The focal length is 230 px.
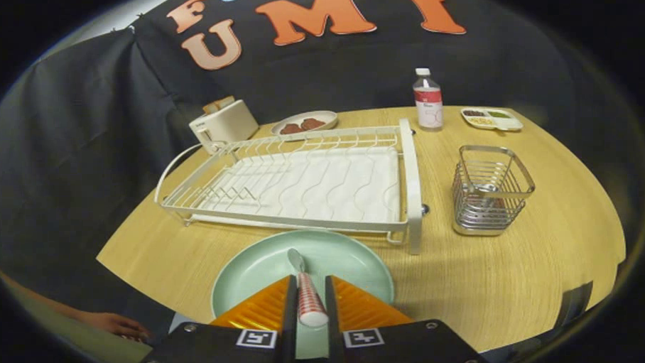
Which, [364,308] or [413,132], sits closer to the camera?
[364,308]

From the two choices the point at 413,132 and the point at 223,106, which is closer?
the point at 413,132

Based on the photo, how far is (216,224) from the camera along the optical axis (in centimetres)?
38.9

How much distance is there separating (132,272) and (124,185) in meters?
0.718

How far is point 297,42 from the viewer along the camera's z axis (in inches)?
24.17

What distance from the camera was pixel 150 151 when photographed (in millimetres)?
877

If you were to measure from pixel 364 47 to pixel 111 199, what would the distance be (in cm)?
119.0

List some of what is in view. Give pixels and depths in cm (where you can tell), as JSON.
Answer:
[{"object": "white dish rack", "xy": [411, 177], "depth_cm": 20.3}, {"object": "wire basket", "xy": [491, 191]}, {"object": "divided tray", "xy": [491, 118], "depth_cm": 45.5}, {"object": "bottle", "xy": [427, 100], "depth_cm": 43.1}, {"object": "spoon", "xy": [309, 298]}, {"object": "white toaster", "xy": [223, 123], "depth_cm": 59.8}]

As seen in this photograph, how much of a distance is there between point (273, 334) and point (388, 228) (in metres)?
0.184

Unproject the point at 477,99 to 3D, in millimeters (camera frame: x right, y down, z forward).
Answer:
(501, -314, 581)

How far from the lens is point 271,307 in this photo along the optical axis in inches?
3.67

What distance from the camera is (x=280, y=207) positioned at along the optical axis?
0.374m

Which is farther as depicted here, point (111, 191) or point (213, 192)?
point (111, 191)

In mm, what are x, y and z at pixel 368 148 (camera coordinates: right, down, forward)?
(92, -75, 455)

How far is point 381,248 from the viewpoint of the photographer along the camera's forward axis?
267mm

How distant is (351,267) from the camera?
24.3 cm

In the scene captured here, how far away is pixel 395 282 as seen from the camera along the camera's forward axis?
225 millimetres

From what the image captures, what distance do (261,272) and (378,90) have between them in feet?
2.187
